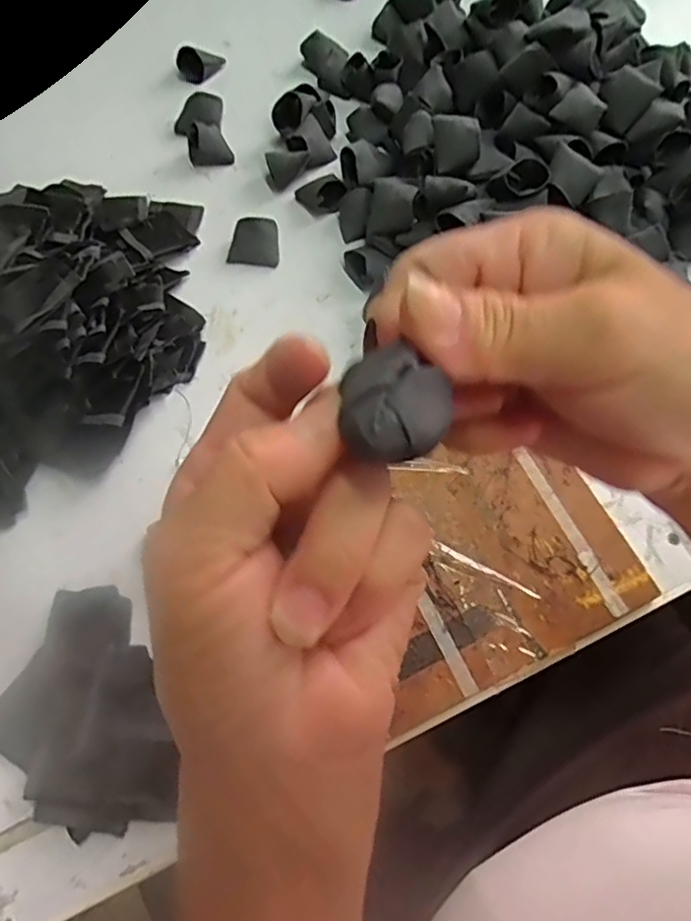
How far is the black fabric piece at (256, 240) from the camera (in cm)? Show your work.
Opposite edges: (227, 253), (279, 253)
True size: about 4.2 cm
Size in the image = 279 - 227 = 52 px
Focal length: about 600 px
Distance from the camera = focal length * true size / size in the image = 600 * 4.2 / 52 = 48.5 cm
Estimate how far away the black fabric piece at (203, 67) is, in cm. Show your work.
Opposite edges: (177, 51), (222, 68)
True size: about 4.7 cm
Size in the image = sqrt((222 - 177)^2 + (68 - 51)^2) = 48 px
Distance from the camera = focal length * true size / size in the image = 600 * 4.7 / 48 = 58.8 cm
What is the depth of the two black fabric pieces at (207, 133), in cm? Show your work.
Opposite edges: (204, 92), (204, 167)
True size: about 6.8 cm
Size in the image = 167 - 92 = 75 px
Distance from the camera = focal length * true size / size in the image = 600 * 6.8 / 75 = 54.4 cm
